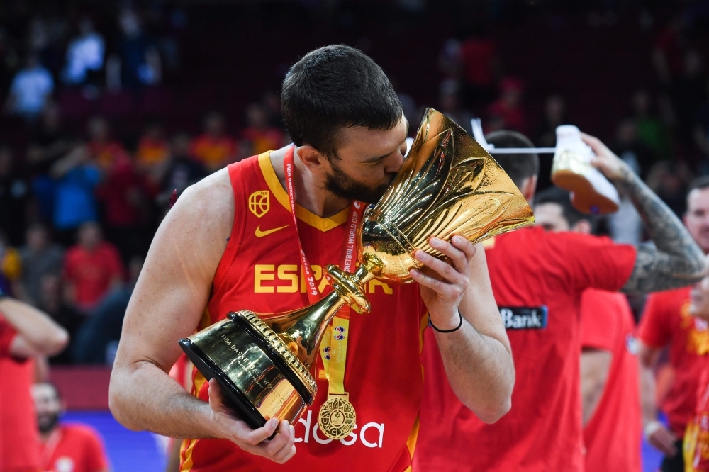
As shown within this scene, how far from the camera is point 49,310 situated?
10.5 meters

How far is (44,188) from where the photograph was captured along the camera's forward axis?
41.3ft

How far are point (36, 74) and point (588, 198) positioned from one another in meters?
13.1

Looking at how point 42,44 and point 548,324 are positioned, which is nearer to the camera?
point 548,324

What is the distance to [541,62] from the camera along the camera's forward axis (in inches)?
590

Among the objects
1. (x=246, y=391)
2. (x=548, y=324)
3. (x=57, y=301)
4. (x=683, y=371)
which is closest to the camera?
(x=246, y=391)

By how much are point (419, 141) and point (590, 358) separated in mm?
2738

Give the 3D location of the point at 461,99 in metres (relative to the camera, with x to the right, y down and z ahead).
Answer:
(1.61, -2.04, 13.30)

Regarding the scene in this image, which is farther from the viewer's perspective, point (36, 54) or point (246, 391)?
point (36, 54)

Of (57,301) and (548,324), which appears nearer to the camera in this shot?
(548,324)

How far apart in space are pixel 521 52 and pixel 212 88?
17.8ft

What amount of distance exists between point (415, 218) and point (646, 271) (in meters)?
1.78

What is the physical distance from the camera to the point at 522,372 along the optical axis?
3.25m

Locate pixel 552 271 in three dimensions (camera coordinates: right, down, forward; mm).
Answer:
(748, 135, 3355)

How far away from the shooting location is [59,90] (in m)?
15.5

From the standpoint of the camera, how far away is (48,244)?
11.5 metres

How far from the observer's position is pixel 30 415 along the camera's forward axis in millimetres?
4551

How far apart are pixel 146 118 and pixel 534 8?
275 inches

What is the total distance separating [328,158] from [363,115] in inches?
6.4

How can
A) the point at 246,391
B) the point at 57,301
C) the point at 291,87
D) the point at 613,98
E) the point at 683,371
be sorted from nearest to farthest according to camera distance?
the point at 246,391 < the point at 291,87 < the point at 683,371 < the point at 57,301 < the point at 613,98

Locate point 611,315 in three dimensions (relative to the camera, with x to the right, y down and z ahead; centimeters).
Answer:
(135, 41, 465)

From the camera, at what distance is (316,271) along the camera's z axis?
230 centimetres

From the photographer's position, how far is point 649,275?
3.47 meters
